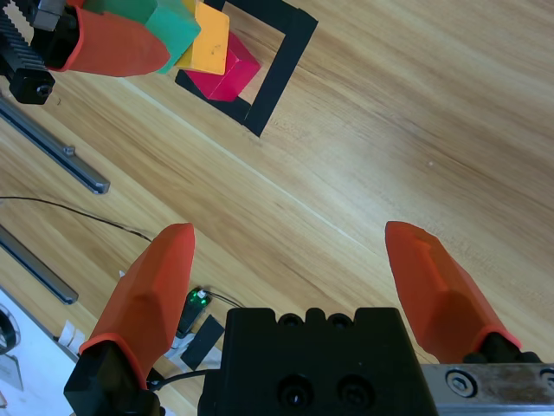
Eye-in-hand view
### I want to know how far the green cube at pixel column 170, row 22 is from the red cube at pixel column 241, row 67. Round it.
approximately 8 centimeters

